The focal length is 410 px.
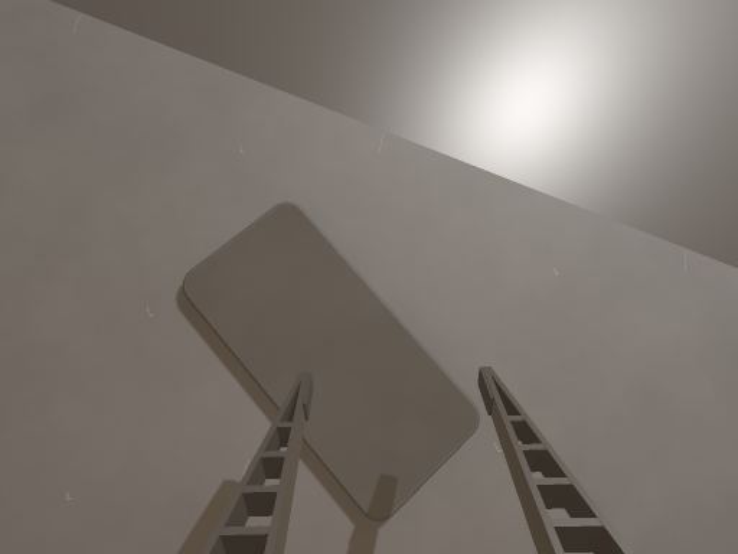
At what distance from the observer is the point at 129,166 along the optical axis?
0.752 ft

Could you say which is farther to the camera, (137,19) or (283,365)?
(137,19)

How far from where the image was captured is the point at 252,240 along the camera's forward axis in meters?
0.22

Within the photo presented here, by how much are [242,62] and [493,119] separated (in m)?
0.16

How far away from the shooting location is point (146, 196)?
0.23m

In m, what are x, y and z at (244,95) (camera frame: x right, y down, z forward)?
(-0.074, -0.107, 0.244)

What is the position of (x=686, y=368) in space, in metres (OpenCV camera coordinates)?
(0.179, 0.052, 0.232)

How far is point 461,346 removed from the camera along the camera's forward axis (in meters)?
0.22

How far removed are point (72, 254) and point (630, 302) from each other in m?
0.31

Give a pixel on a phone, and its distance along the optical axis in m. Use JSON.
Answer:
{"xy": [349, 351], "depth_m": 0.210}

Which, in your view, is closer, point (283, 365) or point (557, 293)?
point (283, 365)

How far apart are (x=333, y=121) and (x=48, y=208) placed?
0.16m

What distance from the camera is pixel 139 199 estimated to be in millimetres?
226

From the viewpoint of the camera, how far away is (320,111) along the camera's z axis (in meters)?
0.25

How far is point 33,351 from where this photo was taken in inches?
8.10

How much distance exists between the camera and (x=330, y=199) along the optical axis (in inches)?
9.24

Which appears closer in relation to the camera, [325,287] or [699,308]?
[325,287]

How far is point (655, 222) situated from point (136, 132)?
31.1cm
